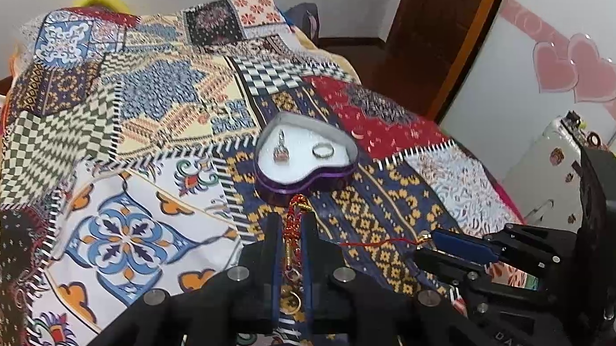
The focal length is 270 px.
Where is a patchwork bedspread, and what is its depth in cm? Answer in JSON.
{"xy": [132, 123], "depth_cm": 28.8}
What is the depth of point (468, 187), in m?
0.270
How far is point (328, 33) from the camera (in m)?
1.842
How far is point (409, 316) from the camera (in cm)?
6.2
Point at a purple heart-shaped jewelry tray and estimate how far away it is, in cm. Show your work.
Position in the image: (330, 177)
Opposite edges: (255, 150), (349, 178)
Size in pixels = sqrt((349 - 255)^2 + (178 - 150)^2) = 98 px
Physical size ≈ 9.0 cm
Depth = focal length * physical size / size in pixels = 270 * 9.0 / 98 = 24.8 cm
